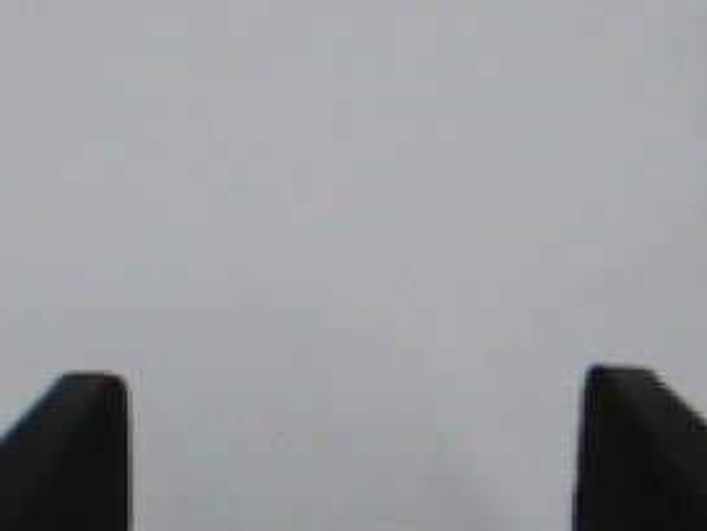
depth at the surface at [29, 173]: 35 centimeters
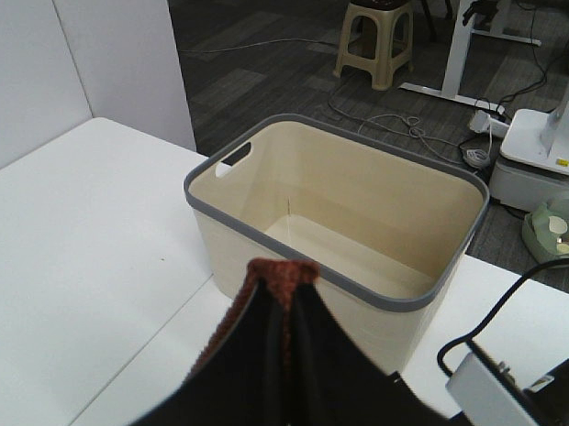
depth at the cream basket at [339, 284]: 50 centimeters
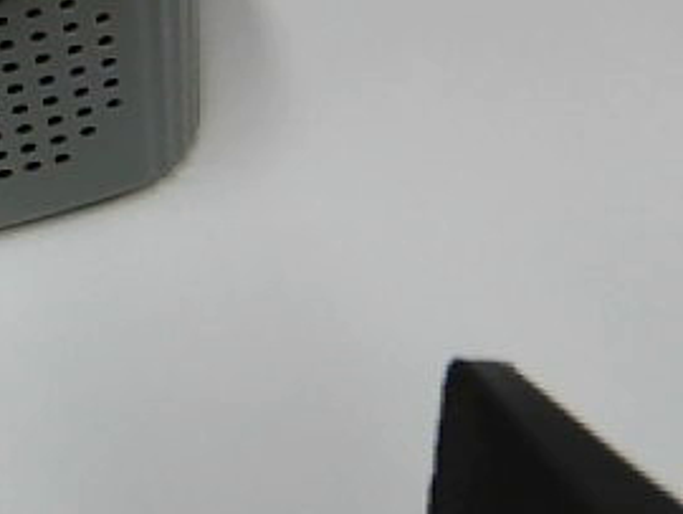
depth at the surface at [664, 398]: 43 centimeters
